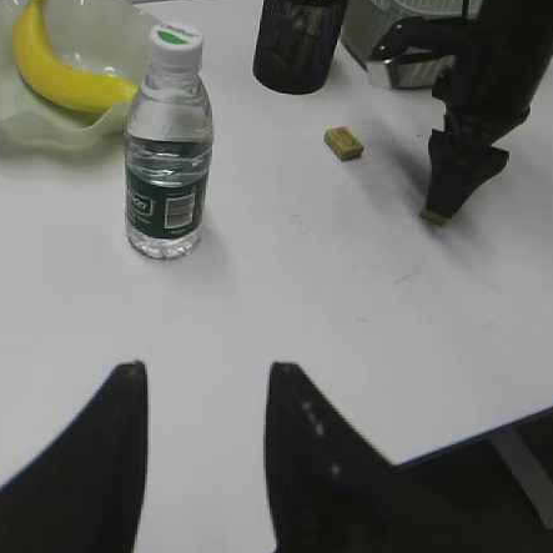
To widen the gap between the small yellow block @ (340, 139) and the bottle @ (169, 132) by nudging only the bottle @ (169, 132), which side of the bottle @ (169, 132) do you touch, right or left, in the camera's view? Right.
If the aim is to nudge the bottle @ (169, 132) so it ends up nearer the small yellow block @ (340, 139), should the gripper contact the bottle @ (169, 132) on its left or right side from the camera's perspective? Left.
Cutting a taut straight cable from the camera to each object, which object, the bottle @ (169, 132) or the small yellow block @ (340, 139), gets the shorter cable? The bottle.
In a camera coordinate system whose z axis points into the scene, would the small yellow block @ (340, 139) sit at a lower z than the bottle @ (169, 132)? No.
